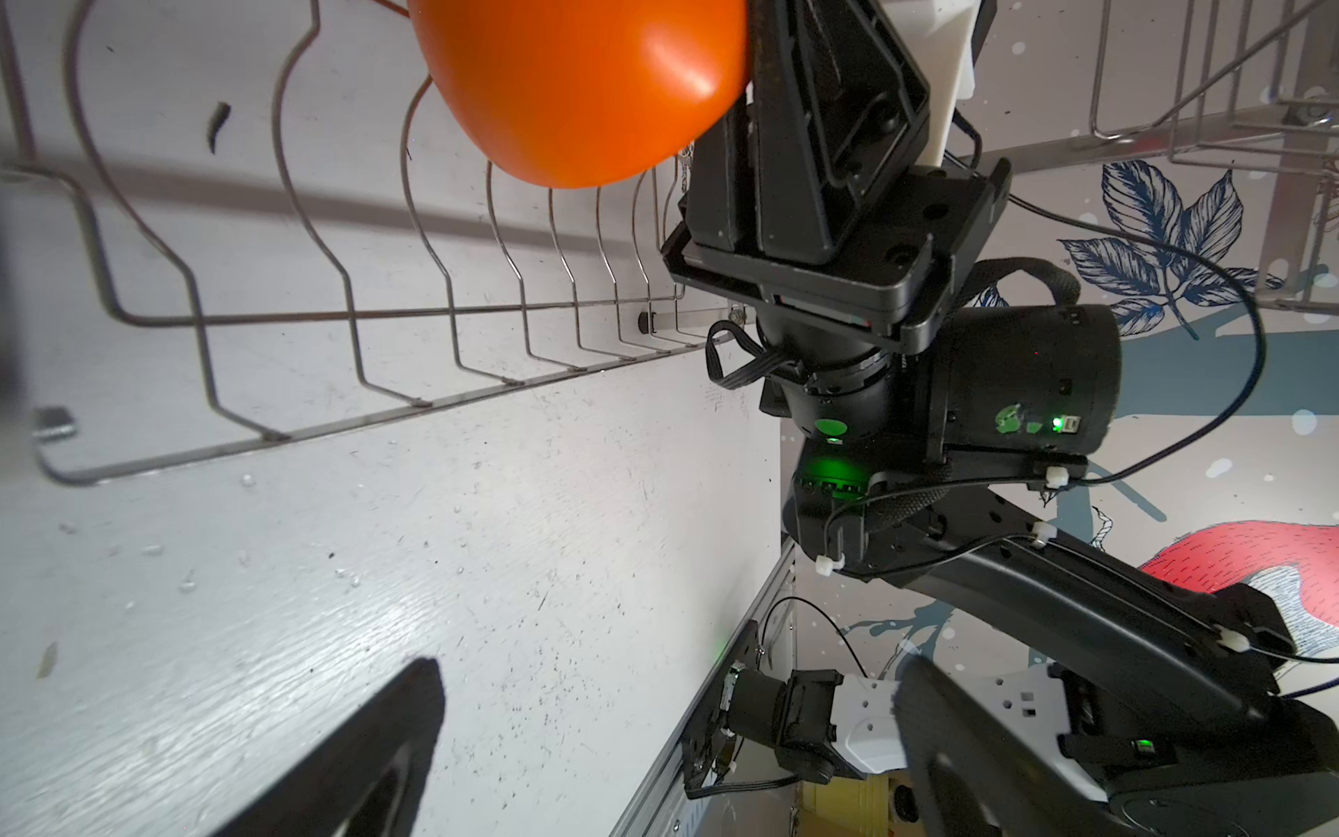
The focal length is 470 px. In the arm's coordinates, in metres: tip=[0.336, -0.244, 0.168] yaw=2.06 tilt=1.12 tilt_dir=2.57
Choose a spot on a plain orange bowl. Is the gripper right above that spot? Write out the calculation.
Plain orange bowl: pixel (579, 88)
Where the gripper would land: (283, 558)
Offset right in the picture ≈ 0.003 m
Offset up in the picture ≈ 0.118 m
Picture right, in the arm's axes = (cos(yaw), sin(yaw)) = (cos(2.06), sin(2.06)) = (-0.470, 0.883)
Picture up, in the arm's axes = (-sin(yaw), cos(yaw)) = (-0.883, -0.470)
Move = offset right · picture right + offset up · picture up = 0.003 · (-0.470, 0.883) + 0.118 · (-0.883, -0.470) = (-0.106, -0.053) m
Goal = tip + move = (0.336, -0.244) + (-0.106, -0.053) = (0.230, -0.297) m
Distance to move = √((-0.106)² + (-0.053)²) = 0.119 m
Lined up (within 0.02 m)? 0.119 ≥ 0.02, so no
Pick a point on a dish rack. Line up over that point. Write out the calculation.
Dish rack: pixel (602, 341)
Where the gripper would land: (283, 558)
Offset right in the picture ≈ 0.182 m
Offset up in the picture ≈ 0.091 m
Picture right, in the arm's axes = (cos(yaw), sin(yaw)) = (cos(2.06), sin(2.06)) = (-0.470, 0.883)
Picture up, in the arm's axes = (-sin(yaw), cos(yaw)) = (-0.883, -0.470)
Move = offset right · picture right + offset up · picture up = 0.182 · (-0.470, 0.883) + 0.091 · (-0.883, -0.470) = (-0.166, 0.118) m
Goal = tip + move = (0.336, -0.244) + (-0.166, 0.118) = (0.170, -0.126) m
Distance to move = √((-0.166)² + 0.118²) = 0.204 m
Lined up before moving (within 0.02 m)? 0.204 ≥ 0.02, so no
